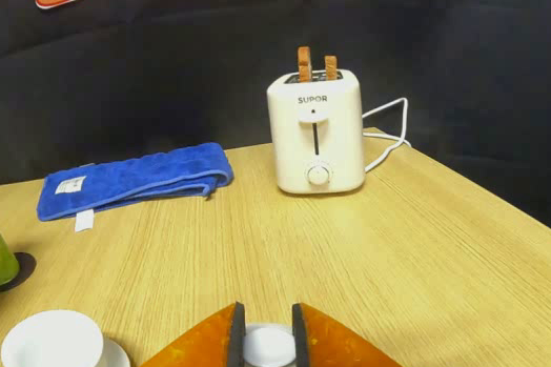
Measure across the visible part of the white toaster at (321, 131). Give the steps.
Physical span ≈ 12.1 cm
Edges: (272, 136), (362, 127)
Span in pixels = √((362 − 272)² + (136 − 127)²) = 90 px
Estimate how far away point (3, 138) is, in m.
0.60
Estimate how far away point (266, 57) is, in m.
0.60
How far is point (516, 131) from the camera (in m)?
0.57
